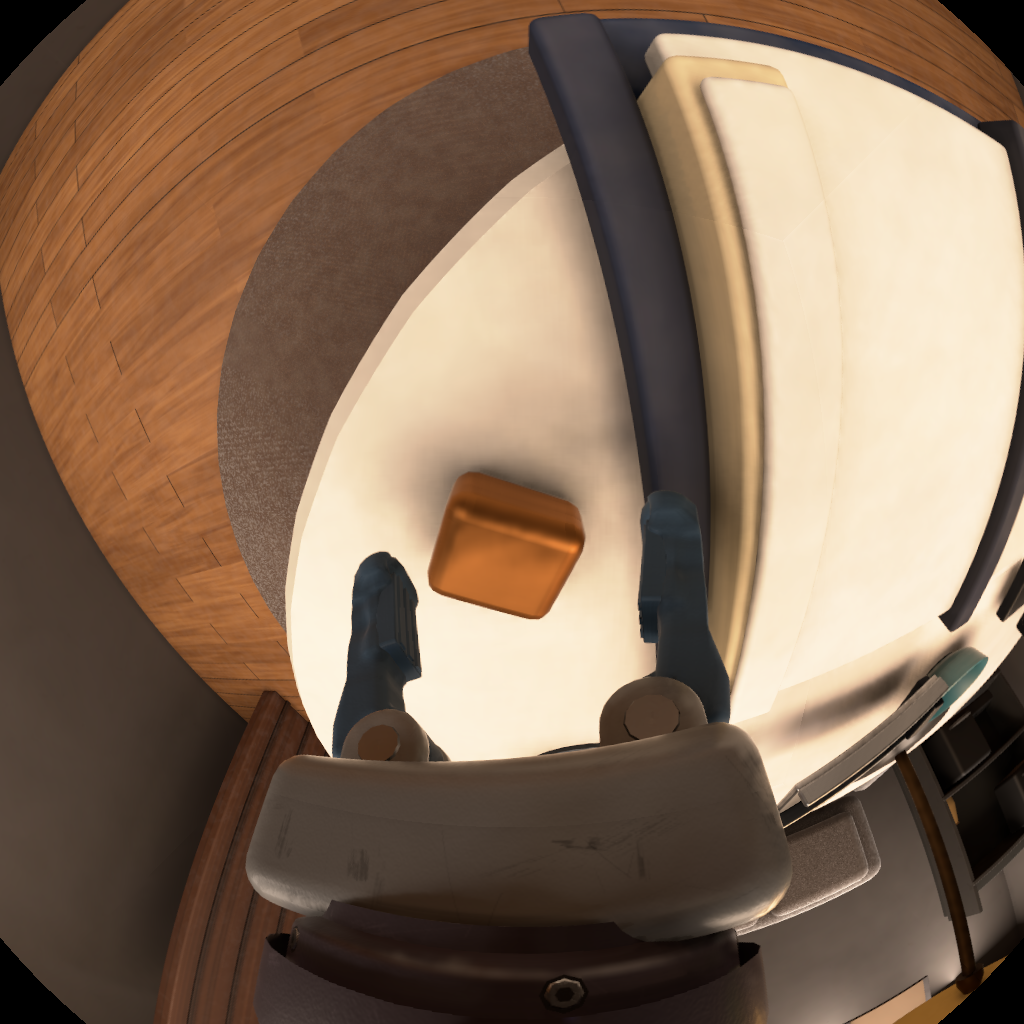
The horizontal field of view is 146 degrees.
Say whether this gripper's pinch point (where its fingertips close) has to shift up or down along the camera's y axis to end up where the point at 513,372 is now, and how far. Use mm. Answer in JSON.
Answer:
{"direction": "up", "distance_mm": 60}

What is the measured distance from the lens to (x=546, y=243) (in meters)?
0.111

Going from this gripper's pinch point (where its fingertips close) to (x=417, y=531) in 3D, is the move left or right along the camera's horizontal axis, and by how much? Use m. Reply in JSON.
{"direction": "left", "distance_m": 0.043}

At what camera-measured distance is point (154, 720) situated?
4.083ft

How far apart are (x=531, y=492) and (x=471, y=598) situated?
0.151ft

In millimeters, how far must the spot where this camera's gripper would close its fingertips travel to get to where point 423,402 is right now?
65

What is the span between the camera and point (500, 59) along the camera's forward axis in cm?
45.4

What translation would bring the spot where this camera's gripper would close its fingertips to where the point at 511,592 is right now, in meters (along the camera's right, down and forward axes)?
(-0.003, 0.018, 0.025)

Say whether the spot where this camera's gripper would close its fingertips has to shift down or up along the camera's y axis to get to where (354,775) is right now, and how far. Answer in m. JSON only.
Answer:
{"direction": "down", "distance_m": 0.025}

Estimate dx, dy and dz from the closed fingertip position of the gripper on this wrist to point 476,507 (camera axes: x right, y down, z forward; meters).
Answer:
(-0.015, -0.013, 0.010)

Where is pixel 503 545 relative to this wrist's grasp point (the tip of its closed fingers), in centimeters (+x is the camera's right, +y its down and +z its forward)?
(-0.6, 0.0, 1.4)

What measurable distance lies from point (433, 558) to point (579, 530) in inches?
2.13

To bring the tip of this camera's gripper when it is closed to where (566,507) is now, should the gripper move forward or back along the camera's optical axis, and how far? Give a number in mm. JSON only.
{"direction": "forward", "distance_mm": 25}

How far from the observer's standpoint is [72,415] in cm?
86.0

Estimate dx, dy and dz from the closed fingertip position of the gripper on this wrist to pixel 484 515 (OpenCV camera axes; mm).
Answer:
(-12, -11, 10)

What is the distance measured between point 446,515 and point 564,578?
49 mm

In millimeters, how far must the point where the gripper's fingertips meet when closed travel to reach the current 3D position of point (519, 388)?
56

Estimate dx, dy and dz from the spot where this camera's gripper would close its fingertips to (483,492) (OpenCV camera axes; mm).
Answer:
(-13, -19, 14)

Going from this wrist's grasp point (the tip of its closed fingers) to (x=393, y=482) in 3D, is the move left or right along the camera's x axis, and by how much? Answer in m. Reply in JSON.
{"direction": "left", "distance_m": 0.050}

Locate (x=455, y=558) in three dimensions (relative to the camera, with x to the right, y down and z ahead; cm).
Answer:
(-2.0, 1.6, 14.0)
